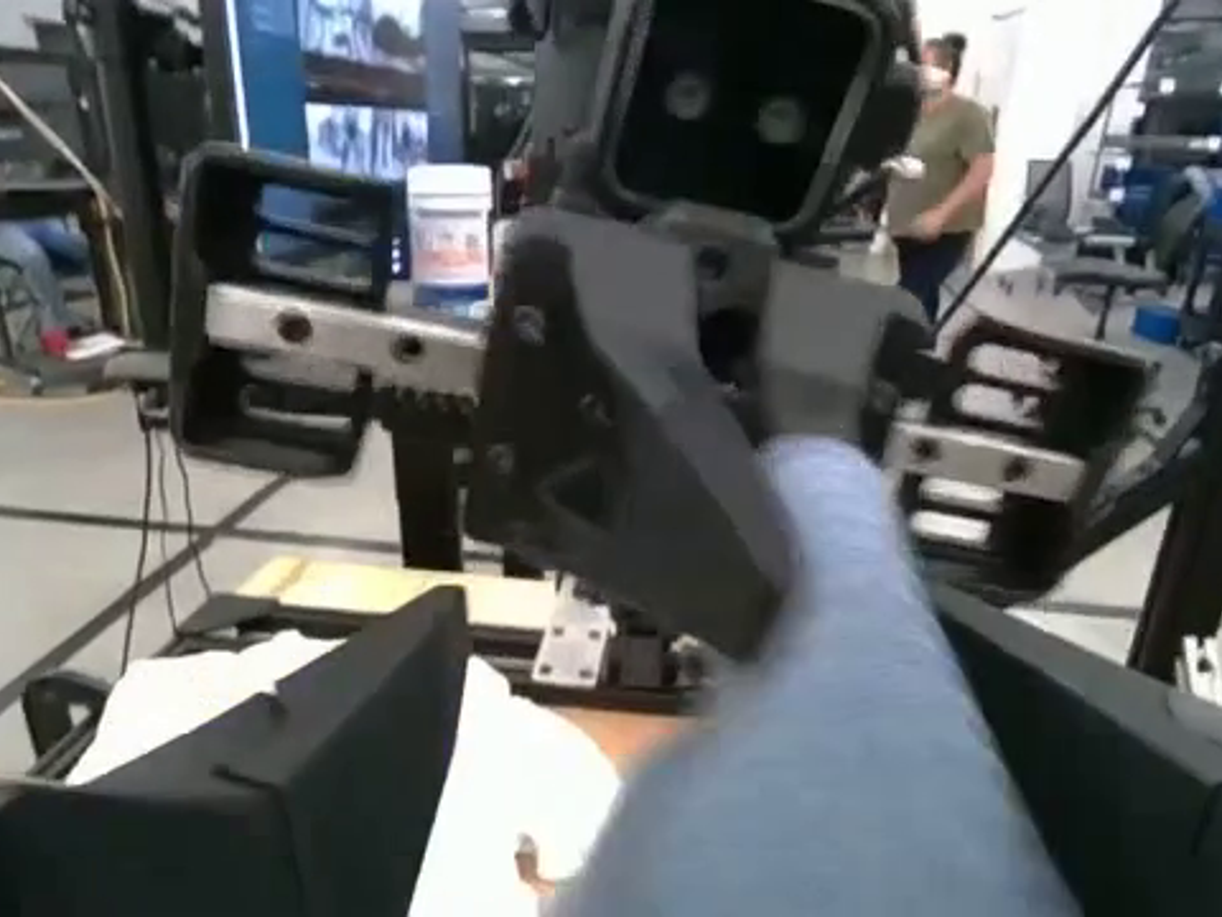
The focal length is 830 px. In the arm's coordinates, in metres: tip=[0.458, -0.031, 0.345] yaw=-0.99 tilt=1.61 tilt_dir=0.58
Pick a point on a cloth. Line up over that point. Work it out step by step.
Cloth: at (877, 689)
Where the gripper would land: (678, 610)
Error right in the picture ≈ 0.014 m
Error up in the picture ≈ -0.033 m
Picture right, in the arm's axes = (cos(yaw), sin(yaw)) = (cos(-0.99), sin(-0.99)) = (0.549, -0.836)
Picture up, in the arm's axes = (-sin(yaw), cos(yaw)) = (0.836, 0.549)
Move = error right * picture right + error up * picture up = 0.014 * (0.549, -0.836) + (-0.033) * (0.836, 0.549) = (-0.020, -0.030) m
Target = tip + move = (0.458, -0.031) + (-0.020, -0.030) = (0.438, -0.061) m
Distance to move = sqrt((-0.020)^2 + (-0.030)^2) = 0.036 m
Already lined up (within 0.02 m)? 0.036 >= 0.02, so no
